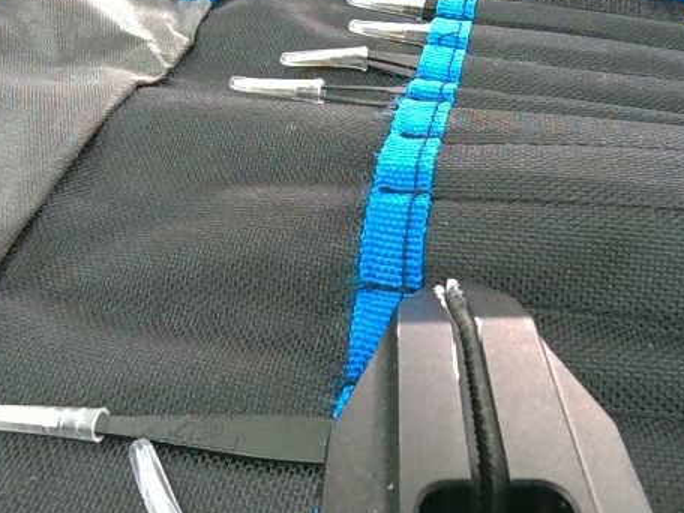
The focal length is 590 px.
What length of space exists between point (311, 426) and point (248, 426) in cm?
1.1

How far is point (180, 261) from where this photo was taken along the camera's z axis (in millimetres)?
128

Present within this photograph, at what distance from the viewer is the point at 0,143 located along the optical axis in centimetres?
13.8

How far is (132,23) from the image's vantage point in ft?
0.571

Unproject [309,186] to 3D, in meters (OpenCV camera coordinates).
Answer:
(-0.007, -0.016, 0.141)

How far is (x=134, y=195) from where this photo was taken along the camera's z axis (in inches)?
5.84

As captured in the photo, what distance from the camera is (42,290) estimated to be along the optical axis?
0.437 feet

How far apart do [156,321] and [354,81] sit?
8.0 centimetres

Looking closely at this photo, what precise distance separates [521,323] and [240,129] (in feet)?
0.352

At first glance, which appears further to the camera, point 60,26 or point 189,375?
point 60,26

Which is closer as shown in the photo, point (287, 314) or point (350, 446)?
point (350, 446)

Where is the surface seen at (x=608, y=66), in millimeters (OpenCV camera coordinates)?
(73, -52, 158)

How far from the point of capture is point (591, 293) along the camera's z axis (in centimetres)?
10.7

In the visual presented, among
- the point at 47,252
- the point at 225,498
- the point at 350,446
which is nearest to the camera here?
the point at 350,446

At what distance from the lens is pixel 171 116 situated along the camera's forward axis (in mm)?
166

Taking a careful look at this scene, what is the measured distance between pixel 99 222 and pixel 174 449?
2.47 inches

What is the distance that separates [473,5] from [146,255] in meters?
0.123

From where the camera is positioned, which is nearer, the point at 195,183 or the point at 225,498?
the point at 225,498

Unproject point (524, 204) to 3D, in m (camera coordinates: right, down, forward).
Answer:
(0.036, -0.010, 0.116)

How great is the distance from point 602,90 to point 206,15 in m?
0.121

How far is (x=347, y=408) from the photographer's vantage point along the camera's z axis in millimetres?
70

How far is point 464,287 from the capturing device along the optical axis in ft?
0.285

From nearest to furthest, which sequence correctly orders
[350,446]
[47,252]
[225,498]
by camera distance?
[350,446] → [225,498] → [47,252]
